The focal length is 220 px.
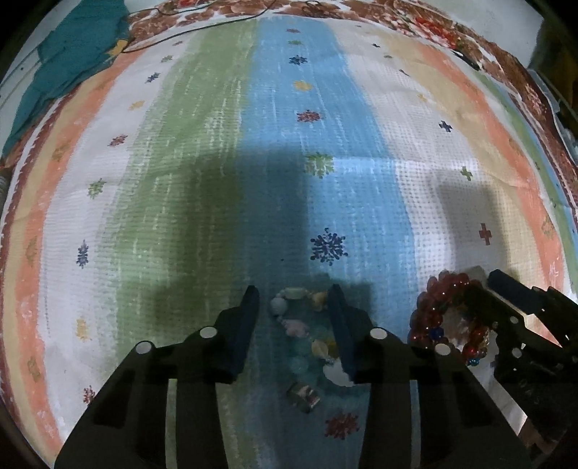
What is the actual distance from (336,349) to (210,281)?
0.271 feet

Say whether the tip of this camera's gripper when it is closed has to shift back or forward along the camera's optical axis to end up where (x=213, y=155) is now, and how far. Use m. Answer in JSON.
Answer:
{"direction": "forward", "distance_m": 0.019}

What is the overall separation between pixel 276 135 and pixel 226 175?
0.165 feet

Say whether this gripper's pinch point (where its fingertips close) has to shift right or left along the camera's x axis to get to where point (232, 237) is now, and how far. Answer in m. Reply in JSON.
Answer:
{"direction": "left", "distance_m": 0.036}

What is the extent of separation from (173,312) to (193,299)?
1.6 cm

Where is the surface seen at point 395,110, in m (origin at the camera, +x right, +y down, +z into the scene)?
(0.101, -0.125, 0.175)

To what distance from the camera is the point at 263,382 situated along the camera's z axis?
0.341ft

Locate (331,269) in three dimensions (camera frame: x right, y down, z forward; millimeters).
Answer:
(22, 19, 128)

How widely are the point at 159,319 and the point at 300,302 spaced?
3.38 inches

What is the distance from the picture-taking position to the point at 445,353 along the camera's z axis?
2.36 inches

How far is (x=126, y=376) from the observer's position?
0.05 metres

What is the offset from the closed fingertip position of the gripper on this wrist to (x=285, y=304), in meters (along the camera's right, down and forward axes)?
(-0.004, 0.002, -0.010)

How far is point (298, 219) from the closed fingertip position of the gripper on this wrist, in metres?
0.05

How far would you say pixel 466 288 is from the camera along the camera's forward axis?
121 millimetres

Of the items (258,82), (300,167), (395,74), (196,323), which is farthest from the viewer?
(395,74)

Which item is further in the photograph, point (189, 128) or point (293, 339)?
point (189, 128)

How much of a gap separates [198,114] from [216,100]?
2.3cm

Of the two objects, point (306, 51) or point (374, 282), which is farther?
point (306, 51)

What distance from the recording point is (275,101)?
17.2 cm

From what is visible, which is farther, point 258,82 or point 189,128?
point 258,82

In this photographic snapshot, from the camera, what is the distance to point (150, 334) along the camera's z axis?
105 millimetres

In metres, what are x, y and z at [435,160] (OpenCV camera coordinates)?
(0.125, -0.068, 0.156)

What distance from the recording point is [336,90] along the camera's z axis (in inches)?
7.15

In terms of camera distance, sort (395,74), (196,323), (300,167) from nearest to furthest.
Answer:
(196,323), (300,167), (395,74)

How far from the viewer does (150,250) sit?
0.402ft

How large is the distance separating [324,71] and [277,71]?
5.2cm

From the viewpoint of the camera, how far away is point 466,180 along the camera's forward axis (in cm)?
15.2
